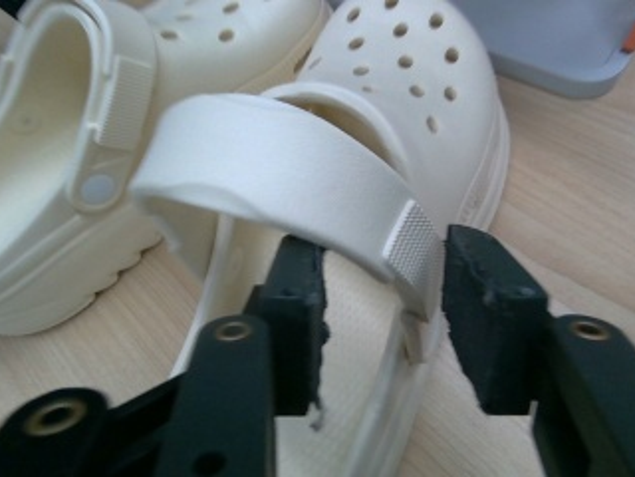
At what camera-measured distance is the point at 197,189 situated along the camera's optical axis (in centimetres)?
9.0

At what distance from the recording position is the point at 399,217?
96 mm

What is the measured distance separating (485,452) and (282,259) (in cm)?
13.4

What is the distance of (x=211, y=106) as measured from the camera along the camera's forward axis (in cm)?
9.4

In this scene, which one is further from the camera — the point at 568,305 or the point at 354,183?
the point at 568,305

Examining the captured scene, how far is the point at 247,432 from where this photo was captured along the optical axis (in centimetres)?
5.2

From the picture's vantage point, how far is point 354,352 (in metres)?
0.19

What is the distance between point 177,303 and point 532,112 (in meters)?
0.22

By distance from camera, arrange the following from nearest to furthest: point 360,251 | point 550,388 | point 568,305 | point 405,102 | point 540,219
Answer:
point 550,388 < point 360,251 < point 405,102 < point 568,305 < point 540,219

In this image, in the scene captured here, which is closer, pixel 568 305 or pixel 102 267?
pixel 568 305

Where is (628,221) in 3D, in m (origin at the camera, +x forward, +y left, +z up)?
(0.193, -0.148, 0.008)

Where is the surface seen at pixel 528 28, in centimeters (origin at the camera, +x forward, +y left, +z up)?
(25.0, -12.8, 12.7)

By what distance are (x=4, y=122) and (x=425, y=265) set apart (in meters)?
0.23

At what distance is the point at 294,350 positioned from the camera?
2.94 inches

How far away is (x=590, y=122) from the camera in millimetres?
222

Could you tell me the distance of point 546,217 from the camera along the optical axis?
20.3 cm

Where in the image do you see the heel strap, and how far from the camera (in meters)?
(270, 167), 0.089 meters

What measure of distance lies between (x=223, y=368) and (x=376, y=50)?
15.9 centimetres
